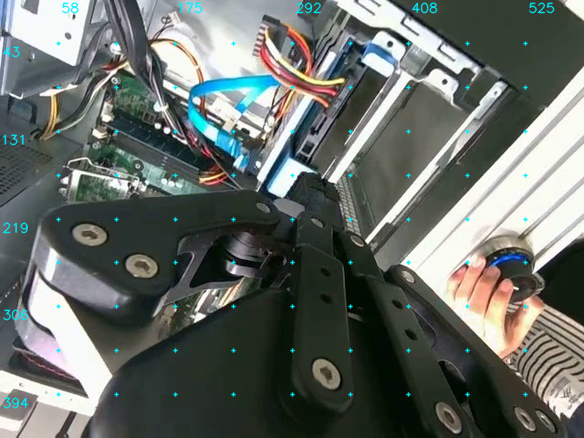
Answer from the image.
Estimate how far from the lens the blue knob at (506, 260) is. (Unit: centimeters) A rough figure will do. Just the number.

42

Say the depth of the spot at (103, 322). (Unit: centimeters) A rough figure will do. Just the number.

7

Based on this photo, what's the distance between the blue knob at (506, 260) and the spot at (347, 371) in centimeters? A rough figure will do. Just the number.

43

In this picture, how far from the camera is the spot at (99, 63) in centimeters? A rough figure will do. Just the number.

28

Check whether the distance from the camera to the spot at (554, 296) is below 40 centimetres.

no

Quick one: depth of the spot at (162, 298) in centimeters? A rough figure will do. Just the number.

7

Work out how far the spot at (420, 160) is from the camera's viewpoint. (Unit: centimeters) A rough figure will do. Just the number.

26

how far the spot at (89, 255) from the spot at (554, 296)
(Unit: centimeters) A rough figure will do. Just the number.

84

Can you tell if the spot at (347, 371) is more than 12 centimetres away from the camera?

no

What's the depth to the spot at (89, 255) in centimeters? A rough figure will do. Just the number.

7

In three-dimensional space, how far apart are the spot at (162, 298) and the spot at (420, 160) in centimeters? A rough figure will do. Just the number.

23

